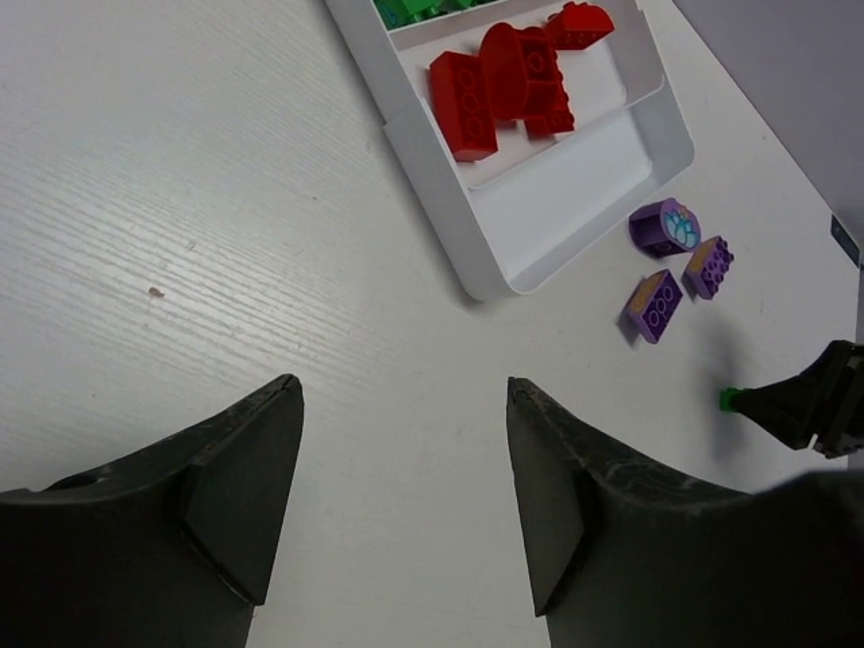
**To shift the view from the round purple lego at (666, 224) toward the red legos, should the camera pan right or left?**
Left

**From the camera's view, which way should the round purple lego at (666, 224) be slid if it is meant to get closer to the red legos sideways: left or right?**
Left

**Sweeping upward from the bottom border of the picture, would the round purple lego at (666, 224) be reached before the red legos?**
Yes

